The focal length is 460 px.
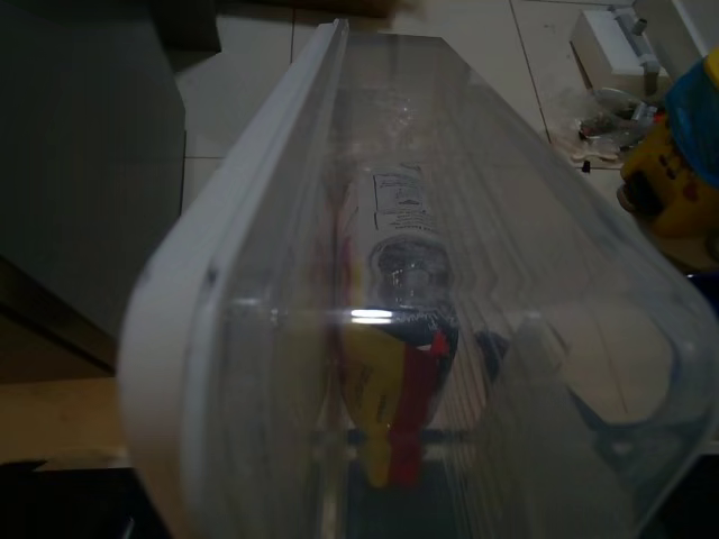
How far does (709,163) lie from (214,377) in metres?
0.970

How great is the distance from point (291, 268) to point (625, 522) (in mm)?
136

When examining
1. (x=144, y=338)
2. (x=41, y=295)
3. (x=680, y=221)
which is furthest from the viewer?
(x=680, y=221)

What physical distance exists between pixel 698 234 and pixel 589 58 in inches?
19.62

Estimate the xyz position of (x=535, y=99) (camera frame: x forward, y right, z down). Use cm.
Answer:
(109.3, 43.4, -39.2)

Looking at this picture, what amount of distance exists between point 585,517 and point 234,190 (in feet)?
0.482

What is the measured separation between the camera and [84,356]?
63.2 cm

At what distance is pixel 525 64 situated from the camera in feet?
3.788

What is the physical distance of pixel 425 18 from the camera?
1209mm

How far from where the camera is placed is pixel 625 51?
105.4 cm

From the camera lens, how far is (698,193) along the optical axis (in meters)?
0.838

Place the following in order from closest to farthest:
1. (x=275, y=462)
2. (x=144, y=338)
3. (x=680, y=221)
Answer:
(x=144, y=338), (x=275, y=462), (x=680, y=221)

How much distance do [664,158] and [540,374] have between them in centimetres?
97.6

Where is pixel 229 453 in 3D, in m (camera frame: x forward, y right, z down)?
(0.080, -0.022, 0.034)

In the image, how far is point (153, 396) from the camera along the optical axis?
67 millimetres

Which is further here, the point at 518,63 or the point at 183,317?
the point at 518,63

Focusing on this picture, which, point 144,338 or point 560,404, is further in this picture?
point 560,404

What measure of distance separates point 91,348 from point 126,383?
2.110 feet

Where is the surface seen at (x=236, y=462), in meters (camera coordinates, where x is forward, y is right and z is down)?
(0.083, -0.022, 0.037)

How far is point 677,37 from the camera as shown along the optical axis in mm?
1115

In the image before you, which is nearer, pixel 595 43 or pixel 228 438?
pixel 228 438

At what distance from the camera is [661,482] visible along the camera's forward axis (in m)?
0.142

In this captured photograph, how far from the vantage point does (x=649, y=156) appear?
3.034 feet
